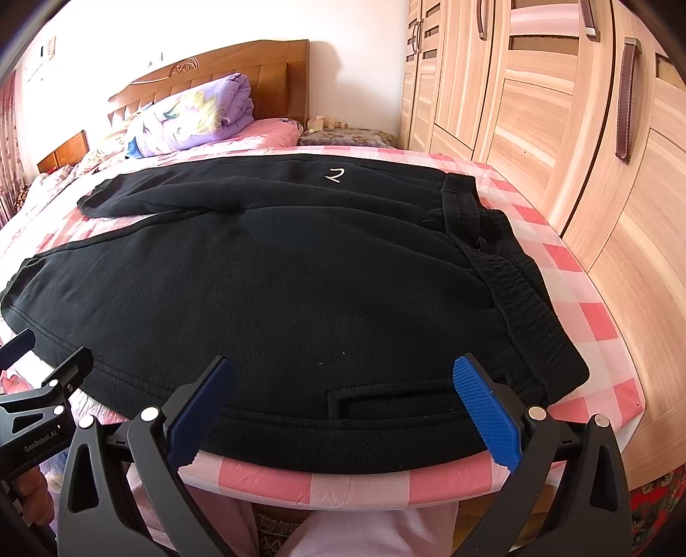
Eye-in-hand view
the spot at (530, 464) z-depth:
4.3 cm.
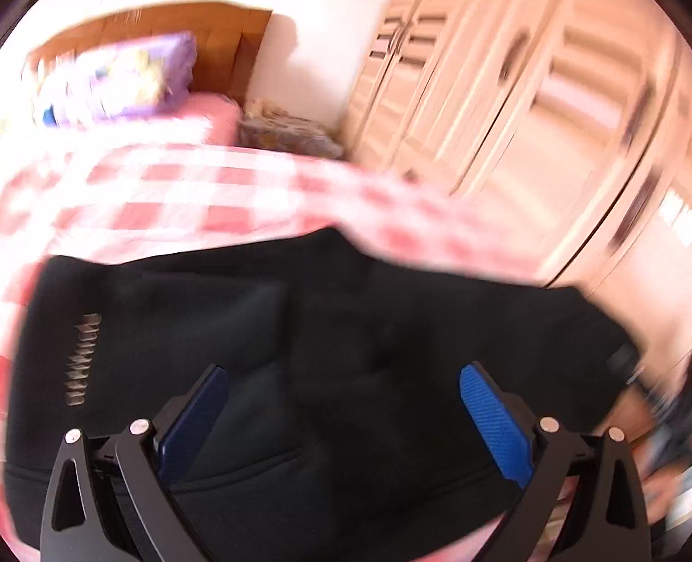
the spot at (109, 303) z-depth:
16.0 cm.
